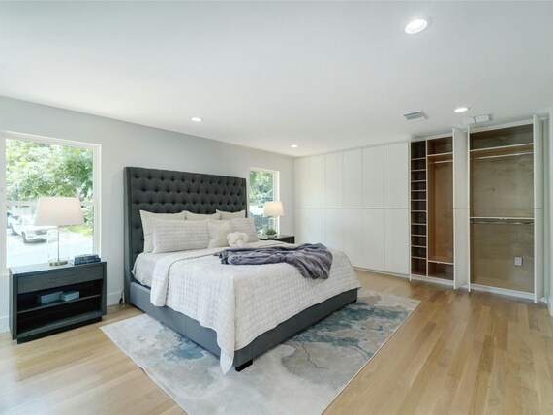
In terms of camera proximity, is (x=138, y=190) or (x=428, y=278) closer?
(x=138, y=190)

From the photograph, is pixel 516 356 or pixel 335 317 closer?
pixel 516 356

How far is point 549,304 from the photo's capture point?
3153 millimetres

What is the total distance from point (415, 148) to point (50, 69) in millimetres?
4814

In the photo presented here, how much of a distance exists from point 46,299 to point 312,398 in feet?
8.82

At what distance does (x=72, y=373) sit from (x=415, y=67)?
11.6 ft

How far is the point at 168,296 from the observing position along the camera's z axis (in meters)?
2.62

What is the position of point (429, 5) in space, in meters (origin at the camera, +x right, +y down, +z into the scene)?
(0.83, -1.10, 1.46)

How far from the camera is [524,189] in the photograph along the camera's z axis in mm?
3764

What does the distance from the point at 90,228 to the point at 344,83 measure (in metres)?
3.33

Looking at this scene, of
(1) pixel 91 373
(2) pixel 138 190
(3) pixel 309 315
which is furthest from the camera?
(2) pixel 138 190

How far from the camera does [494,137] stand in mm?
4004

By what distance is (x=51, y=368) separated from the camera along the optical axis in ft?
6.91

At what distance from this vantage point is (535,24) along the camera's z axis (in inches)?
63.9

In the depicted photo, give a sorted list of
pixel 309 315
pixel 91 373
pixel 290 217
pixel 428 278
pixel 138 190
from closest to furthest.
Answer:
1. pixel 91 373
2. pixel 309 315
3. pixel 138 190
4. pixel 428 278
5. pixel 290 217

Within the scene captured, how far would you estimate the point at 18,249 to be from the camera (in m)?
2.91

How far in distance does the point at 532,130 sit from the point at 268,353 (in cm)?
445

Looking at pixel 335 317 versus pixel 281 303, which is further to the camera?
pixel 335 317

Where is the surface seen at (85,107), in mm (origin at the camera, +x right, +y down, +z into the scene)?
(-2101, -1105, 3022)

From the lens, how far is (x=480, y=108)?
308 cm

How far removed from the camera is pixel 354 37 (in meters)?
1.74

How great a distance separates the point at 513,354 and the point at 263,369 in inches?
82.1

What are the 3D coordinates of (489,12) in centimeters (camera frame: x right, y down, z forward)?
(121, -111, 151)
